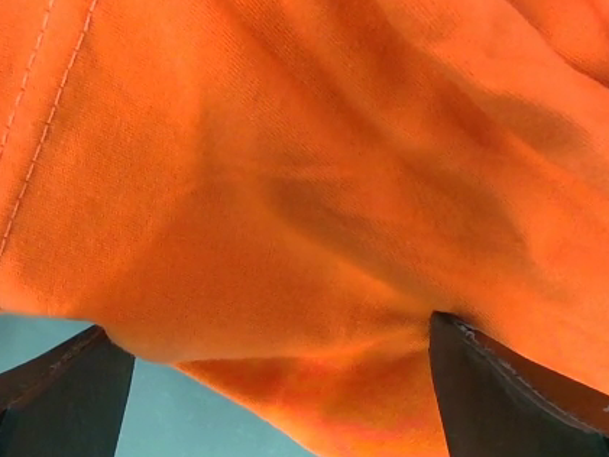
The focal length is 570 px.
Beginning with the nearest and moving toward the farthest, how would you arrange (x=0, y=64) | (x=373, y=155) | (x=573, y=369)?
(x=0, y=64) < (x=373, y=155) < (x=573, y=369)

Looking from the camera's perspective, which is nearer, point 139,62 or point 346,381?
point 139,62

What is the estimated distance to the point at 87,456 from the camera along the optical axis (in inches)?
4.34

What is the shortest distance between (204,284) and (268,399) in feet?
0.145

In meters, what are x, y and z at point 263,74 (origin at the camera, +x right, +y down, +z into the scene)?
(-0.008, -0.028, 0.105)

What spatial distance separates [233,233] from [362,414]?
6.3cm

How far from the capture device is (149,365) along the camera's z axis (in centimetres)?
16.0

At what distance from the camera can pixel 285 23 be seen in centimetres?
10.3

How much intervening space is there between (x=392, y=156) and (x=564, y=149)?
0.034m

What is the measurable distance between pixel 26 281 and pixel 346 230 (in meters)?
0.067

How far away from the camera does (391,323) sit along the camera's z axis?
13.9 cm

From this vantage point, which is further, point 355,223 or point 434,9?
point 355,223

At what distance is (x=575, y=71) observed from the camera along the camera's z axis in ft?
0.371

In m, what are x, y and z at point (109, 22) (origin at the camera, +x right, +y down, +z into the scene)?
(-0.032, -0.034, 0.093)

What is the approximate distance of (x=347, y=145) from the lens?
0.117 m

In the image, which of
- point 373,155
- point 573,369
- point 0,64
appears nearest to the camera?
point 0,64

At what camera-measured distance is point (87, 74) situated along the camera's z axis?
0.095 metres

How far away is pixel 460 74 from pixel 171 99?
5.3cm

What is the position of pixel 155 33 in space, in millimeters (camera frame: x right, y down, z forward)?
(-25, -33, 96)

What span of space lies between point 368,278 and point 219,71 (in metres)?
0.059

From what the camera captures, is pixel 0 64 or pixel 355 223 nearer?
pixel 0 64

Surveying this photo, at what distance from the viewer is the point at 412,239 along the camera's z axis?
129 mm

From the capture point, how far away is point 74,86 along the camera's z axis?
0.095 meters
